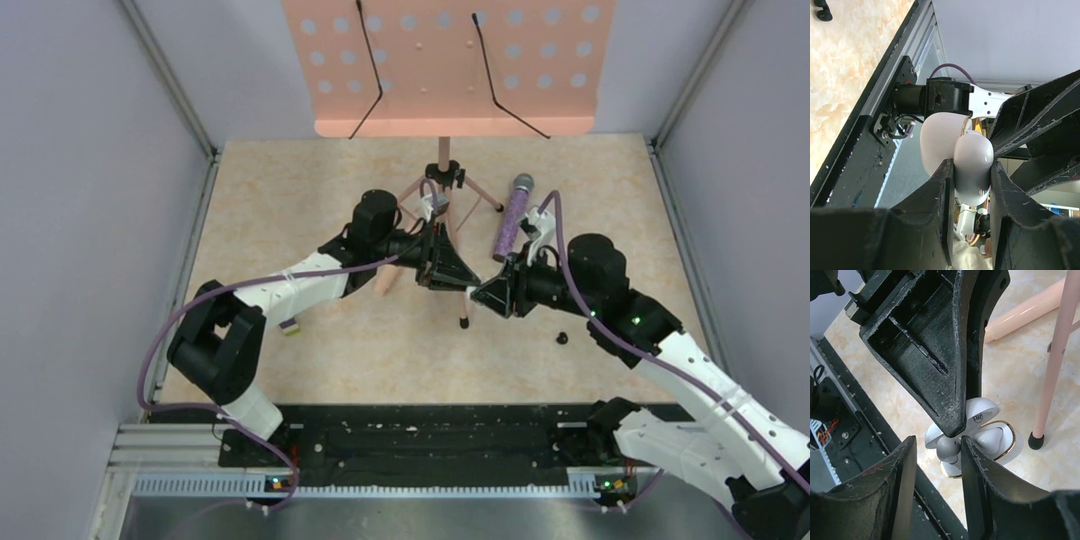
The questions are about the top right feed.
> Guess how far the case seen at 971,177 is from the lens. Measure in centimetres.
12.9
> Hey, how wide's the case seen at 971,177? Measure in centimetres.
1.9
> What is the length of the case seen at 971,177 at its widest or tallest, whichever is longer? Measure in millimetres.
42
